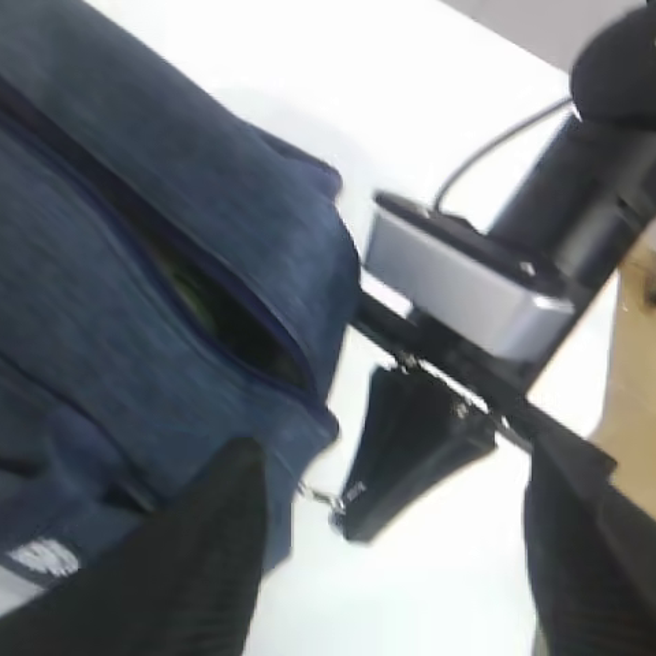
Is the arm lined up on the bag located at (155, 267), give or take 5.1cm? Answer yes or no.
no
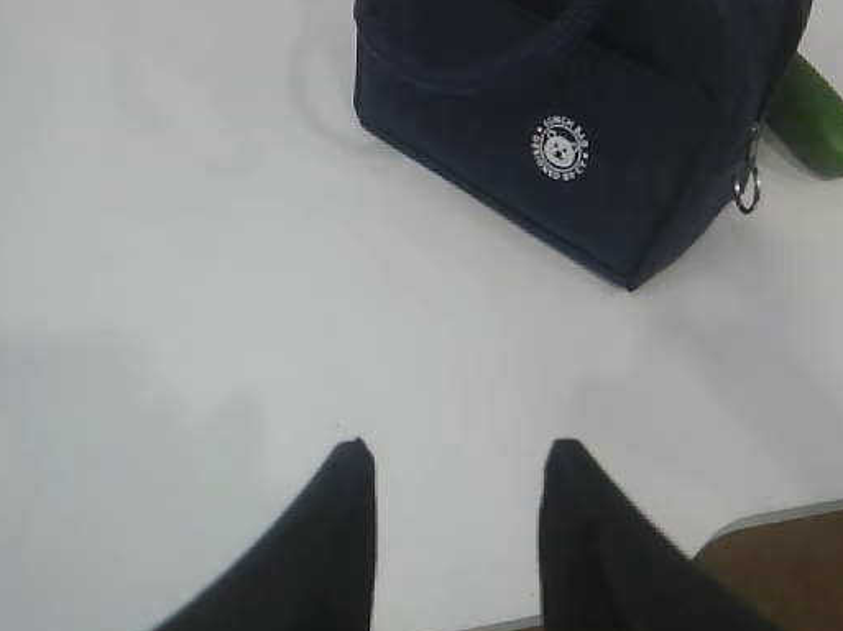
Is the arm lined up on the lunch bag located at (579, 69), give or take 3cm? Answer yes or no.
no
